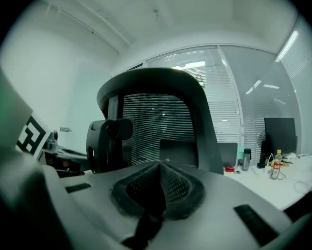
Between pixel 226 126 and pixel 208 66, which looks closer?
pixel 226 126

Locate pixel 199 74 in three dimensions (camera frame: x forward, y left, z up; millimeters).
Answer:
(809, -560, 645)

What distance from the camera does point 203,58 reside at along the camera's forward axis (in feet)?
2.563

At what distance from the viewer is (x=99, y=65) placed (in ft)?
4.693

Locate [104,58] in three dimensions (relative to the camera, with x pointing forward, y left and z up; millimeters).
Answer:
(1502, 1407, 1785)

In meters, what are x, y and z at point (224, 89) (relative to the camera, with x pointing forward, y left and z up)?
(0.665, -0.777, 0.402)

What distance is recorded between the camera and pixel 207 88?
76.4 cm

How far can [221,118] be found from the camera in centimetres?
67.2

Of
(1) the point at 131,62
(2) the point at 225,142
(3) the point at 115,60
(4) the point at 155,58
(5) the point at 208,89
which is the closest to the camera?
(2) the point at 225,142

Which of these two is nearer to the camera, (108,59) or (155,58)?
(155,58)

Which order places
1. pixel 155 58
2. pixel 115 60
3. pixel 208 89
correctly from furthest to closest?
pixel 115 60, pixel 155 58, pixel 208 89

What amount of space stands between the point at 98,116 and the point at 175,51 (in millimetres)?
1922

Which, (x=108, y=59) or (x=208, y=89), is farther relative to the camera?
(x=108, y=59)

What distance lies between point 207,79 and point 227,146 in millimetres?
789

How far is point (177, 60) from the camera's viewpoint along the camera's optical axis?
964 mm

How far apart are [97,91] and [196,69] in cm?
191.0

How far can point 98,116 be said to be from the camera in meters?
1.457

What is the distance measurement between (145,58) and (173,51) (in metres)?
0.577

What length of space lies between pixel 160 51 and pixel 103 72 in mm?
1391

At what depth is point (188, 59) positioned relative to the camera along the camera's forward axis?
0.880 m

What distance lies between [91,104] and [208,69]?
2094mm

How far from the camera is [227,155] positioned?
55.9 cm

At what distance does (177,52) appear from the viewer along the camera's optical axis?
3.131 feet
